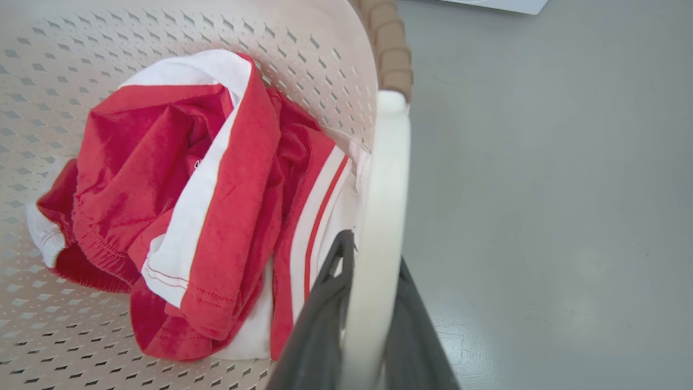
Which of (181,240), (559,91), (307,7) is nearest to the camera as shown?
(307,7)

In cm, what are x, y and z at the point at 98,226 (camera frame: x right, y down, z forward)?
(-14.9, 1.9, 18.1)

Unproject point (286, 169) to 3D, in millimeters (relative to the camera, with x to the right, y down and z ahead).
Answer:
(-37, -16, 187)

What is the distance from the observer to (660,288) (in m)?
0.194

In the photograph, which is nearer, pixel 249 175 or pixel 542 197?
pixel 249 175

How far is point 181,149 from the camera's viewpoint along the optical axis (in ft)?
0.632

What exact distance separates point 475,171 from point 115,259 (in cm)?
25.4

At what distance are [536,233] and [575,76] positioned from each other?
4.81 inches

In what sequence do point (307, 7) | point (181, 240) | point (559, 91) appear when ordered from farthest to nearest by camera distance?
point (559, 91) > point (181, 240) > point (307, 7)

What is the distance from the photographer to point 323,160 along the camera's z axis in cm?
18.9

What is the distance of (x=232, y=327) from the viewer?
0.567 ft

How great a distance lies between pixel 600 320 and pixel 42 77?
414 millimetres

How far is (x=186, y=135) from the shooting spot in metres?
0.193

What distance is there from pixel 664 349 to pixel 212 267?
11.92 inches

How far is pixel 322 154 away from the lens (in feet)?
0.624

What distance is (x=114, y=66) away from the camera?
19.1 centimetres

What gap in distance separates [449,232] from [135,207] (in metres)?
0.213

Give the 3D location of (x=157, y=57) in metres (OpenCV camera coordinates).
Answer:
(-0.114, -0.083, 0.179)

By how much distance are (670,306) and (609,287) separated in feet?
0.140

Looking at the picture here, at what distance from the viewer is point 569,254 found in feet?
0.688

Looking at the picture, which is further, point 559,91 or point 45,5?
point 559,91

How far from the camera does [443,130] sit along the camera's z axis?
0.231m
